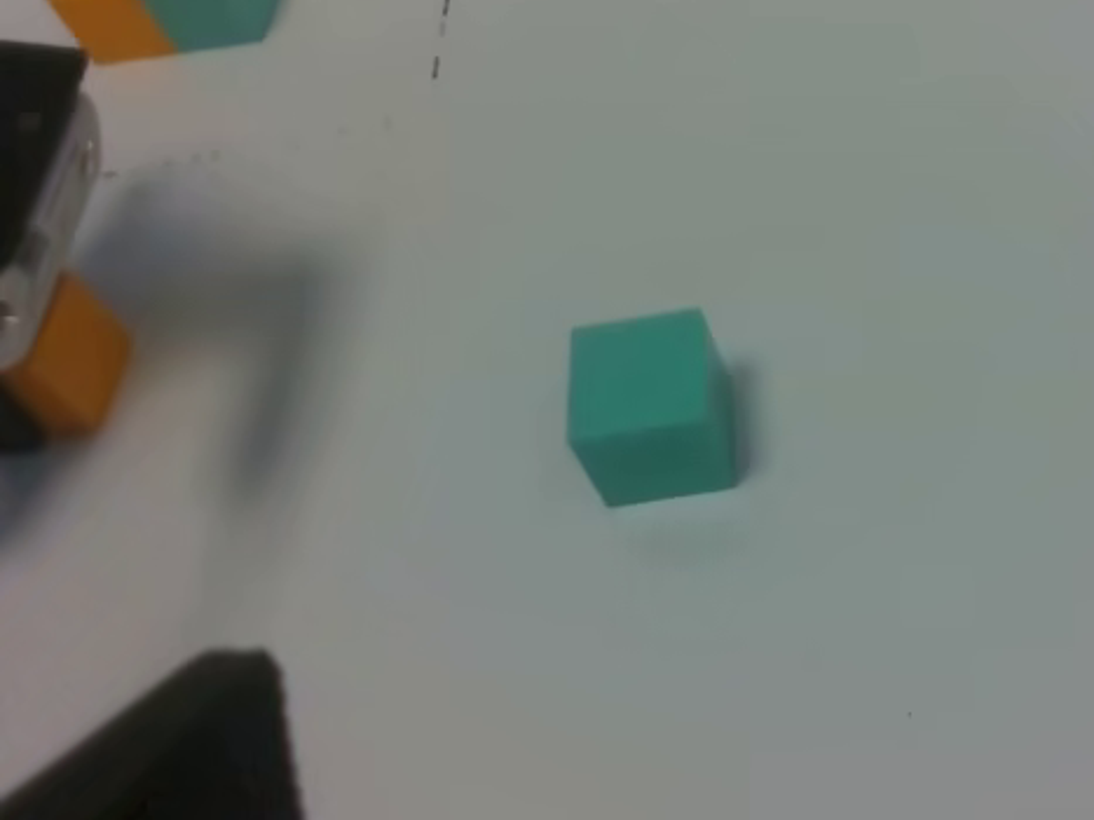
Does the small matte teal-green cube at (647,378) fit in 100 millimetres of space side to side? (yes/no)
Answer: yes
Tell me how far into the scene the small matte teal-green cube at (647,378) sits, measured from the camera.
Answer: 407 millimetres
